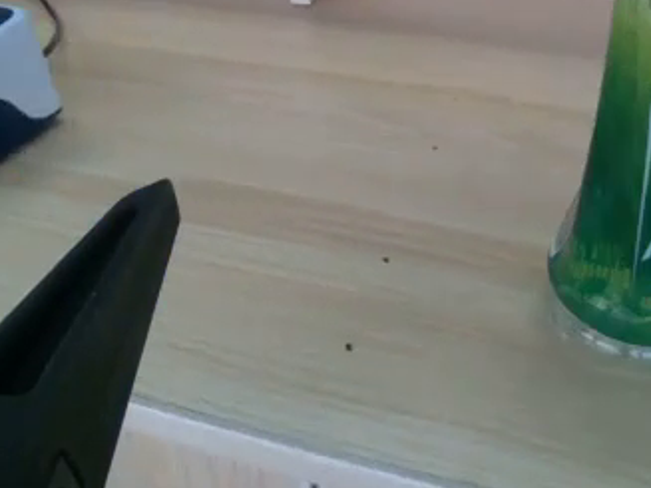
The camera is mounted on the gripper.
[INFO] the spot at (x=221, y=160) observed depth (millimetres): 373
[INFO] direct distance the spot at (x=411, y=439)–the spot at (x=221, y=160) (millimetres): 205
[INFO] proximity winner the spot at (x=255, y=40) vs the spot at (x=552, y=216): spot at (x=552, y=216)
